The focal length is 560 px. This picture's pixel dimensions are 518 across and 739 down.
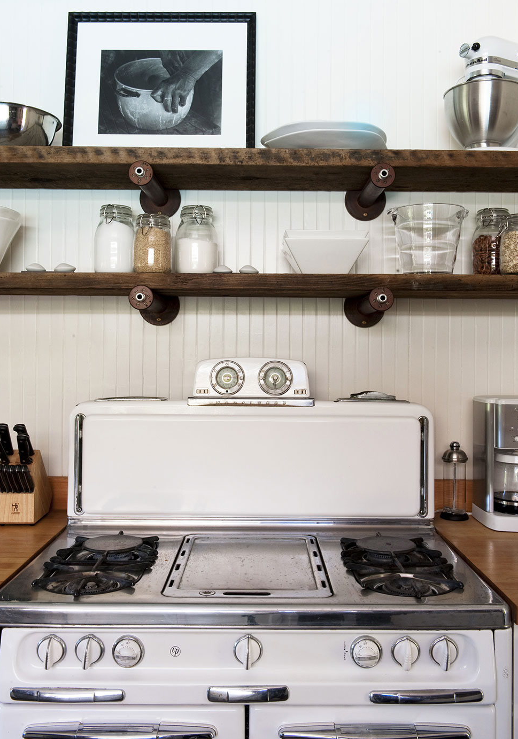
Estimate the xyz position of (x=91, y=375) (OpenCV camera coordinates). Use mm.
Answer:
(-540, 21, 1817)

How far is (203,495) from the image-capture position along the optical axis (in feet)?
5.23

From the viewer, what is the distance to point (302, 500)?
1597 mm

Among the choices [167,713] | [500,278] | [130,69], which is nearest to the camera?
[167,713]

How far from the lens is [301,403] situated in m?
1.59

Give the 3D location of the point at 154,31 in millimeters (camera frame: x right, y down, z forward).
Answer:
(-331, -1073, 1791)

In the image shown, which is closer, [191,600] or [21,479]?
[191,600]

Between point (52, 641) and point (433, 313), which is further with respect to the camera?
point (433, 313)

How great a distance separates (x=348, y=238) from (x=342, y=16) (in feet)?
2.77

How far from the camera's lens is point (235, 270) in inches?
71.3

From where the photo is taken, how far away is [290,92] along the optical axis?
1.82 meters

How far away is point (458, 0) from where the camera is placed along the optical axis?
5.96 feet

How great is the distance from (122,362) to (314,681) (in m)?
1.10

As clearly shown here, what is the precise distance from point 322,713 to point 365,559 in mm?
353

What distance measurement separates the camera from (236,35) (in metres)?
1.79

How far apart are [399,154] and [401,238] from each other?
0.23m

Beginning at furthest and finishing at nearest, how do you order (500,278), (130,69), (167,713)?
(130,69) > (500,278) > (167,713)

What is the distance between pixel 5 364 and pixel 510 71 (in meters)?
1.77

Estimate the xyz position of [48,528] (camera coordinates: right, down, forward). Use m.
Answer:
(-0.60, 0.45, 1.60)

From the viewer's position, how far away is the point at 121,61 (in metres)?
1.79

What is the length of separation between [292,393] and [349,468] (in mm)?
270

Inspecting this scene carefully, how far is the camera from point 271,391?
1.60m

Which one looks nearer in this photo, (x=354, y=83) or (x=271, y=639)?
(x=271, y=639)
